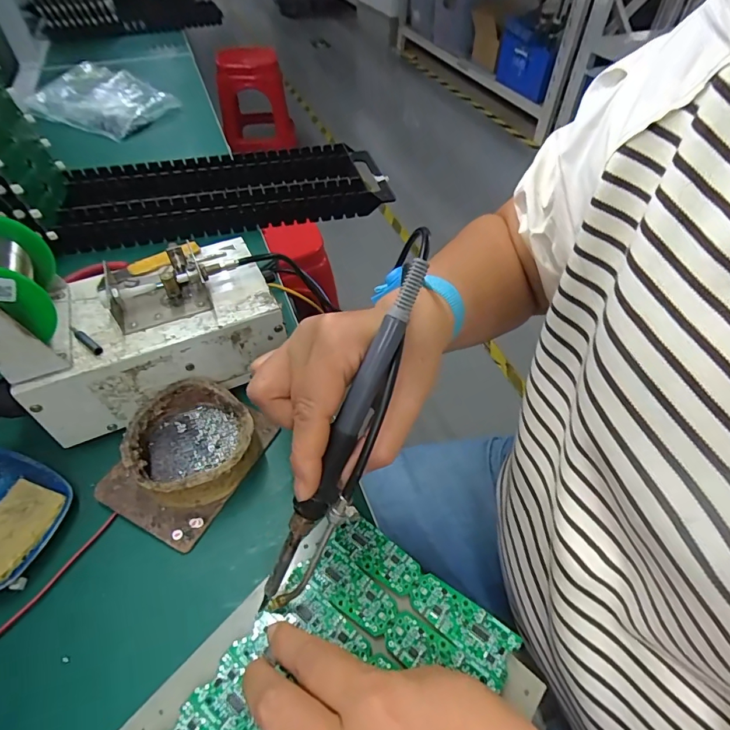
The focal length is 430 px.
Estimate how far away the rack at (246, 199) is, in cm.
53.8
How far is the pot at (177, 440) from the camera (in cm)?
30.6
